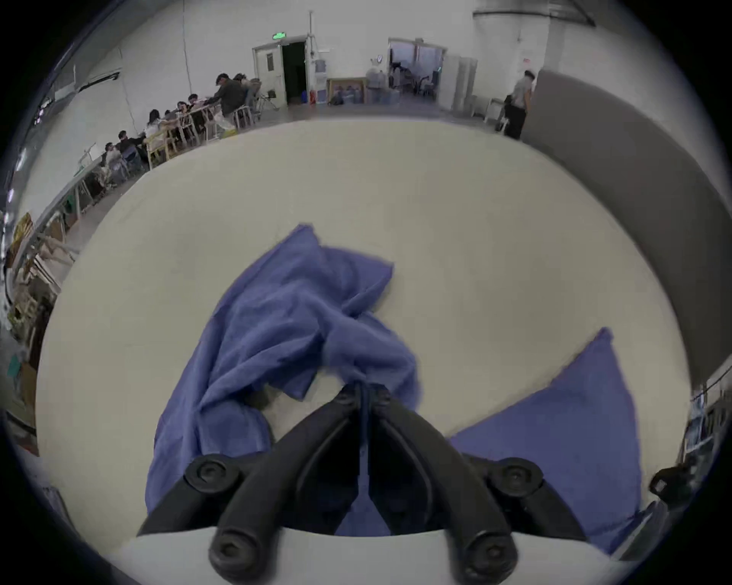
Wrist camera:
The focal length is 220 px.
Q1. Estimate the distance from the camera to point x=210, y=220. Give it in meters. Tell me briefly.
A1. Estimated at 0.3 m.

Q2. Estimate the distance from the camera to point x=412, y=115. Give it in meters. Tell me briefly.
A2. Estimated at 3.6 m.

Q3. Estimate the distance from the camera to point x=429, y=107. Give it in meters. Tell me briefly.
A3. Estimated at 4.5 m.

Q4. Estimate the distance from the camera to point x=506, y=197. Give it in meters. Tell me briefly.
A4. Estimated at 0.4 m.

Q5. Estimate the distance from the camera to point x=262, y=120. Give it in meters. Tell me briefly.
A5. Estimated at 3.3 m.

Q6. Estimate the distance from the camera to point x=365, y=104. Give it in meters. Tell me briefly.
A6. Estimated at 4.2 m.

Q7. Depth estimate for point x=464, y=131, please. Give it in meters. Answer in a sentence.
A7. Point x=464, y=131 sits about 0.7 m away.

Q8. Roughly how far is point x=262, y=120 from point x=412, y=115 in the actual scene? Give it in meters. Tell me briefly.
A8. Looks like 3.2 m.

